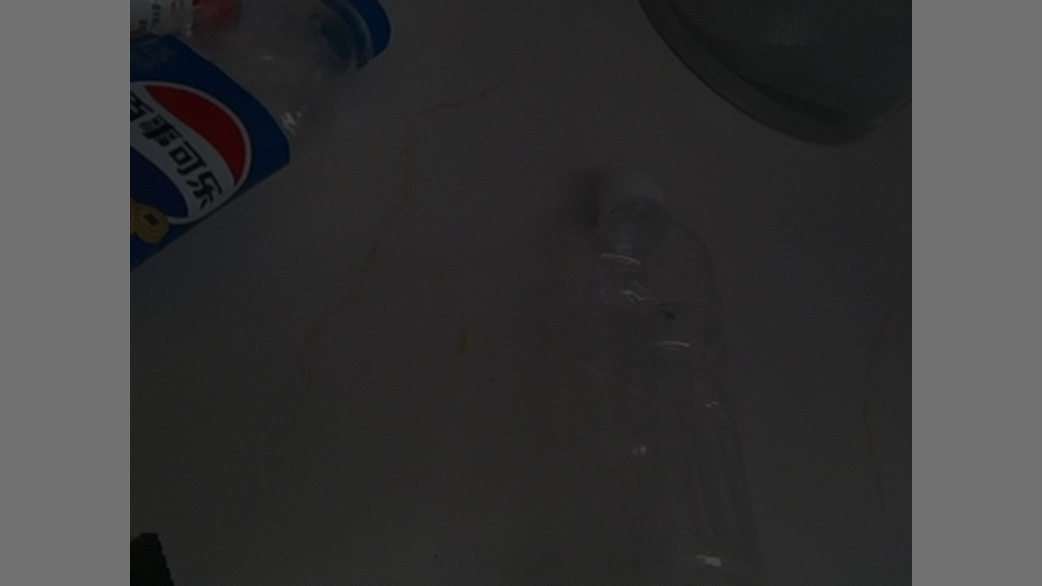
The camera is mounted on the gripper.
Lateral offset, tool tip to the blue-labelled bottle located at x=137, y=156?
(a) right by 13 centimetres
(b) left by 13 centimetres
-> b
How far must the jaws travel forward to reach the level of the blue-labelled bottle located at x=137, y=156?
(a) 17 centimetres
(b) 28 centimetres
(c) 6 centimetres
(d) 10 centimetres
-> a
